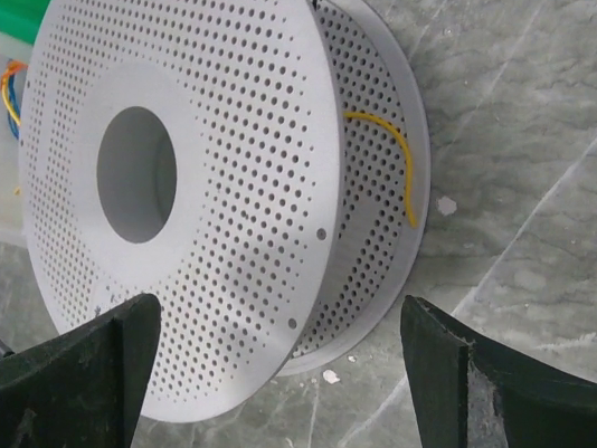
- the white perforated spool at (x=196, y=50) offset from fingertips along pointing direction: 76 mm
- sideways alignment to the white perforated spool at (x=196, y=50): Left by 30 mm
